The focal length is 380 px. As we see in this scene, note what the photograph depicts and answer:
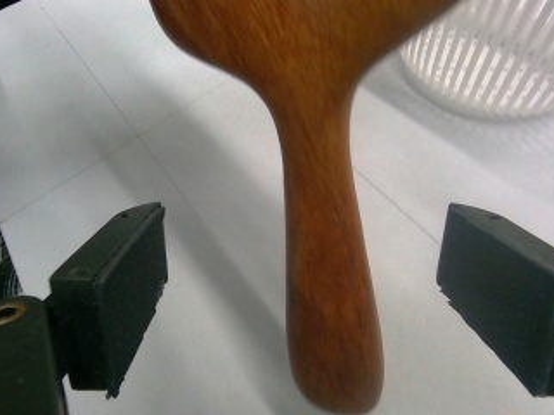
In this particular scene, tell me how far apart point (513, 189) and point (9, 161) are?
333 millimetres

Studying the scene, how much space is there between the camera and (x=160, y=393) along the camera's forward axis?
0.182 meters

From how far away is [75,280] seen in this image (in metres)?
0.066

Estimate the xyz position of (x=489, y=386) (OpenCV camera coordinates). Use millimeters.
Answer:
(94, 79, 167)

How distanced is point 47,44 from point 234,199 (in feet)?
0.829

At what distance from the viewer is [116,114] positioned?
279 millimetres

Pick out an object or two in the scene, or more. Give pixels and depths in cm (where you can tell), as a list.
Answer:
- white table [116, 130]: 27.1 cm
- brush handle [326, 260]

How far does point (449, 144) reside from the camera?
230 millimetres

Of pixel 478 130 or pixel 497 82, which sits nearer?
pixel 497 82

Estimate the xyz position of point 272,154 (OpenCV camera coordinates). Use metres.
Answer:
(-0.003, -0.034, 0.244)

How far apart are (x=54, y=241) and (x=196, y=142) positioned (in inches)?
4.32

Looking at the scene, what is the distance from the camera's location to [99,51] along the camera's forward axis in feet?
1.047

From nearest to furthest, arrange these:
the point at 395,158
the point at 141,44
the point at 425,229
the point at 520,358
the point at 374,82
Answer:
the point at 520,358
the point at 425,229
the point at 395,158
the point at 374,82
the point at 141,44

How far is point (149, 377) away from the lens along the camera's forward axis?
18.6 centimetres

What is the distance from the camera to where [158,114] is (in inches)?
10.79

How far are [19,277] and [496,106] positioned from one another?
30.2 cm

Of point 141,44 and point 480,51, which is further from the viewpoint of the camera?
point 141,44

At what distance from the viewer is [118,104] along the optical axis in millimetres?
284
